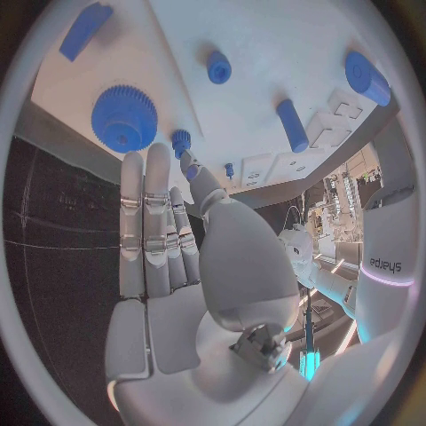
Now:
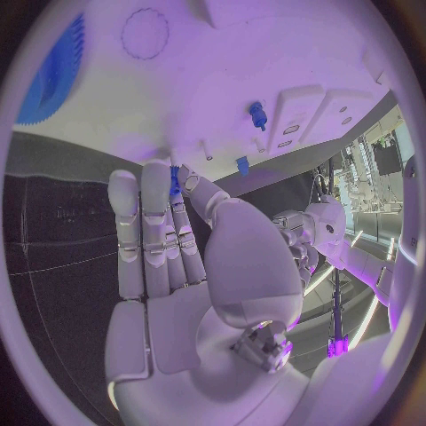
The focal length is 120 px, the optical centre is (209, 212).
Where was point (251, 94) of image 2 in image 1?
[225, 160]
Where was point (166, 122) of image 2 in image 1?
[180, 167]
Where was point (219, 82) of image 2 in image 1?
[209, 156]
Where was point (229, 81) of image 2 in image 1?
[214, 155]
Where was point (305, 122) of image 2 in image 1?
[264, 171]
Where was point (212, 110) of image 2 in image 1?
[204, 165]
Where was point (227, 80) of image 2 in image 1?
[213, 155]
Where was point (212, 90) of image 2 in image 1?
[205, 158]
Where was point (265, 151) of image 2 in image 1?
[237, 187]
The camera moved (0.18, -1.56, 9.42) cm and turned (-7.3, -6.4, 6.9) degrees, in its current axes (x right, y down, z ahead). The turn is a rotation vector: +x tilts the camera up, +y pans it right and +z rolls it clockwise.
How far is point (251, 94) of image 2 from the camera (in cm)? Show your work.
Match in image 1: (225, 160)
Lens distortion: too large to triangulate
Depth by eye ~ 7.9 cm
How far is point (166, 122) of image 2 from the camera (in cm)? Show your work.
Match in image 1: (180, 167)
Lens distortion: too large to triangulate
Depth by eye ~ 8.7 cm
